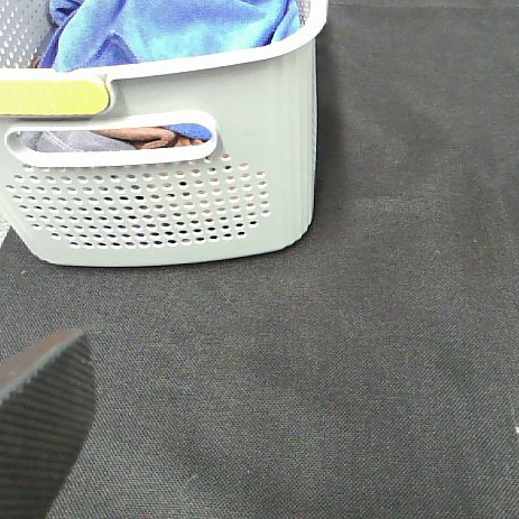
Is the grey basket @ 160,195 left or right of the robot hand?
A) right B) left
B
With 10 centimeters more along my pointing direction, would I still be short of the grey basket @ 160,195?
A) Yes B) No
A
